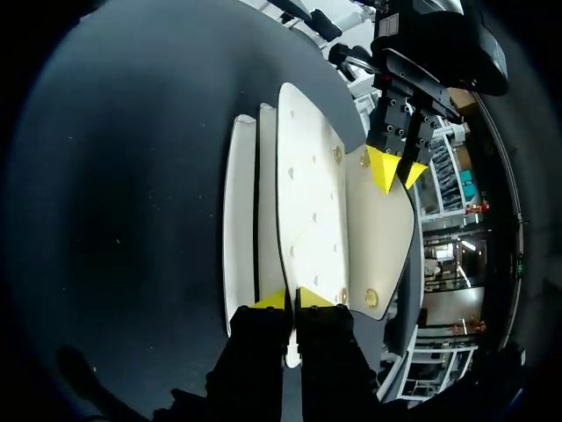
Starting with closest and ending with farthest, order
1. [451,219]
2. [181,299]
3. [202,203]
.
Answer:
[181,299], [202,203], [451,219]

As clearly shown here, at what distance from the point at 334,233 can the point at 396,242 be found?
5.8cm

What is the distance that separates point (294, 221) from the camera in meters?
0.116

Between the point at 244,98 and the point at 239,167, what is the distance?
94mm

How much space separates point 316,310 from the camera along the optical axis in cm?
8.3

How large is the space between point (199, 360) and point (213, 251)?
90mm

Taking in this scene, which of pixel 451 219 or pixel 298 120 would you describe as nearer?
pixel 298 120

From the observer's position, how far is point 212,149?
140mm

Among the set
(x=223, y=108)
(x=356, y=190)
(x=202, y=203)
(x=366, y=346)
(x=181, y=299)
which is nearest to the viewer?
(x=181, y=299)

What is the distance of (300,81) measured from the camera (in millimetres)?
272

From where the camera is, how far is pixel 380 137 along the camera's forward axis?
0.121m

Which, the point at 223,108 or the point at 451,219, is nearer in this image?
the point at 223,108

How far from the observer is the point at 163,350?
0.082 m

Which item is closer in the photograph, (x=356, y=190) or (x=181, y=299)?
(x=181, y=299)

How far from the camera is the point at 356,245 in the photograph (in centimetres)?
18.4

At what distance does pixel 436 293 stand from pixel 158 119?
4.946 m

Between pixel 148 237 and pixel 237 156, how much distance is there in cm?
9.9

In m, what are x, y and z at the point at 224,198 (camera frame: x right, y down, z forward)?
(-0.054, -0.016, 0.143)

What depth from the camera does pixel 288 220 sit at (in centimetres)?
11.2

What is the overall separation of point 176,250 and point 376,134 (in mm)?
169

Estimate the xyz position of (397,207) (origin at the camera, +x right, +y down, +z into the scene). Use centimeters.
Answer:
(9.3, -1.0, 14.5)

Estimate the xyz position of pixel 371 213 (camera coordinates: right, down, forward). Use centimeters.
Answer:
(7.8, -0.5, 17.1)

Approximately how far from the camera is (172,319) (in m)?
0.095
